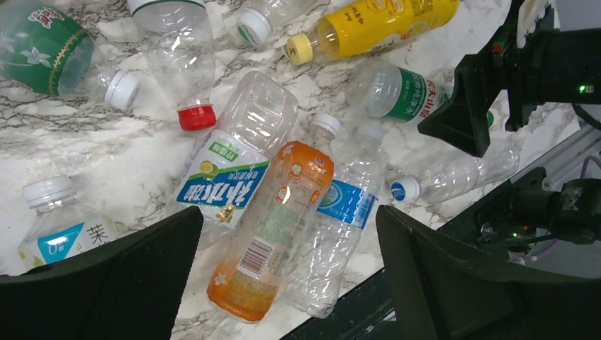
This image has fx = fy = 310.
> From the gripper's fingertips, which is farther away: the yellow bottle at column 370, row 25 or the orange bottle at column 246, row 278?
The yellow bottle.
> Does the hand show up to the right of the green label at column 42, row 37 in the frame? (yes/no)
Yes.
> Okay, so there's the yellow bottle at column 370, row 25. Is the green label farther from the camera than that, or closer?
Closer.
